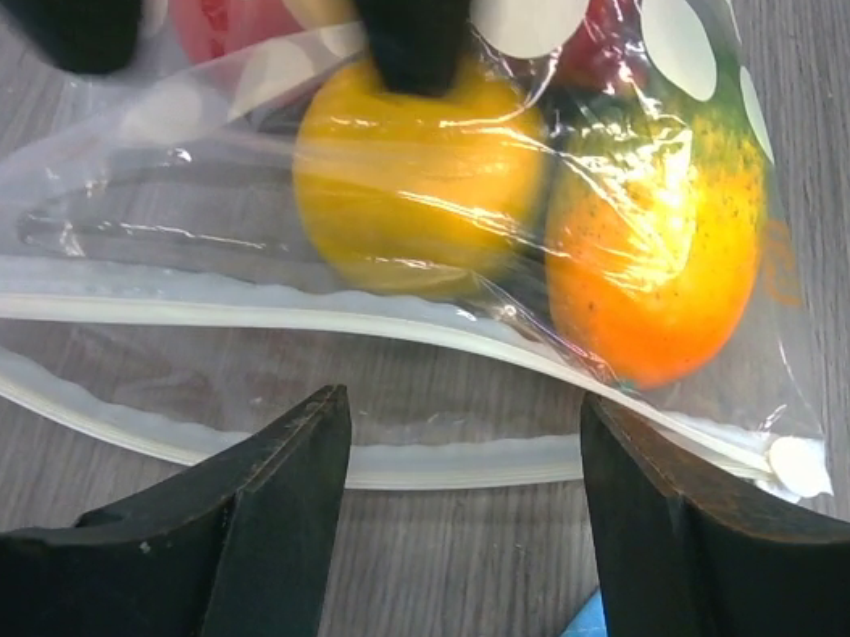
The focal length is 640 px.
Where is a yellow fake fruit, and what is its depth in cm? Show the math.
Location: (416, 189)
Edge pixels: (294, 177), (542, 177)
Apparent size = 542 - 294 = 248 px
Physical size ≈ 6.3 cm
Depth = focal length · physical size / apparent size = 640 · 6.3 / 248 = 16.3 cm
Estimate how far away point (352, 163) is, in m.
0.154
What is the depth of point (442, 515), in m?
0.185
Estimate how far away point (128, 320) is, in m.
0.120
